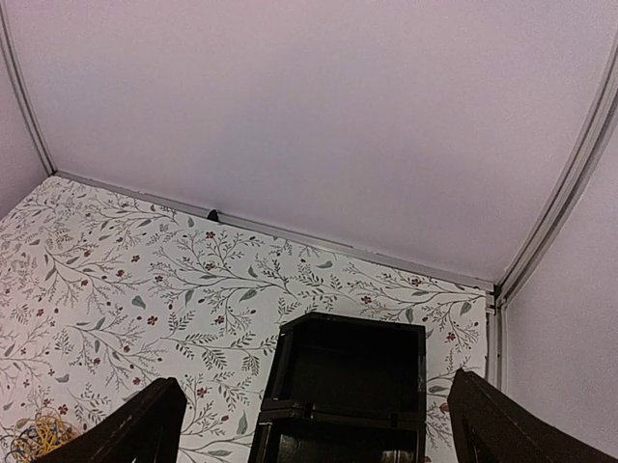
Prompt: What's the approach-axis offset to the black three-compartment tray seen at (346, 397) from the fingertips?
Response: Looks like 7.2 in.

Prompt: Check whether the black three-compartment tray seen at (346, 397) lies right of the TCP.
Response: Yes

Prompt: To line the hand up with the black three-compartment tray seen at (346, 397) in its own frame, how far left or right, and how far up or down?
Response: Go 1.7 in right and 10.1 in down.

